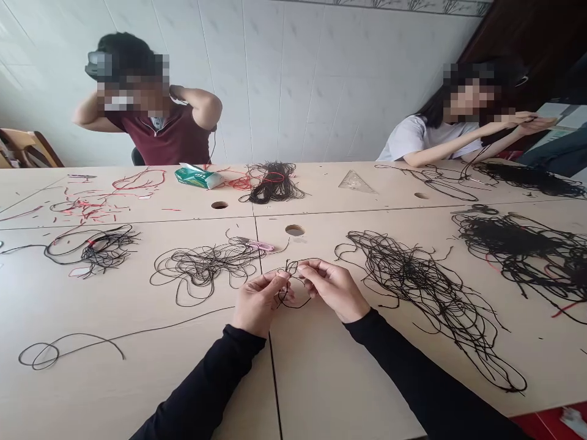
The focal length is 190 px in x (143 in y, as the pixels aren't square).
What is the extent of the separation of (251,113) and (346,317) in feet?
6.230

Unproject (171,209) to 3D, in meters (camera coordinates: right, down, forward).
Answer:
(-0.375, -0.044, 0.558)

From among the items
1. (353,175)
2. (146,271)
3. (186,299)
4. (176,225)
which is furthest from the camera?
(353,175)

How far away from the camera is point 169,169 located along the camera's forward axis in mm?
808

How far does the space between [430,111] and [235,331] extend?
1.308 m

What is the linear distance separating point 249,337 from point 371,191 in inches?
27.29

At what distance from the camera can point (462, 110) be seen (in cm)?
85.7

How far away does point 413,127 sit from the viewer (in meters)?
0.966

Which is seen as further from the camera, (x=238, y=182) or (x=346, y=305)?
(x=238, y=182)

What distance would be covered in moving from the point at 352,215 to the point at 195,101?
779mm

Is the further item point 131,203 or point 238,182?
point 238,182

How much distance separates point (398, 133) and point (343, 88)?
2.890ft

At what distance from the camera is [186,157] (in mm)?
919

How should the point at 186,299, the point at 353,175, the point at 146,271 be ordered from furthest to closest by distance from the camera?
the point at 353,175 > the point at 146,271 > the point at 186,299

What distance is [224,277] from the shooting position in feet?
1.220

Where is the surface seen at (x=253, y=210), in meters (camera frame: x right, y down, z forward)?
(-0.122, -0.038, 0.575)

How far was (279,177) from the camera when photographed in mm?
781

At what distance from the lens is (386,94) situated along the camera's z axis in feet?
5.161

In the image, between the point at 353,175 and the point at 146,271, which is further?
the point at 353,175

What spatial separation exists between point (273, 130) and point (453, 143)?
4.398 ft

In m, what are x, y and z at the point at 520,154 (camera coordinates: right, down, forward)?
(3.108, -1.206, 2.966)

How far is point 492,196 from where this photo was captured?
77.5 cm

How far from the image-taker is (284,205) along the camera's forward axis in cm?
61.0
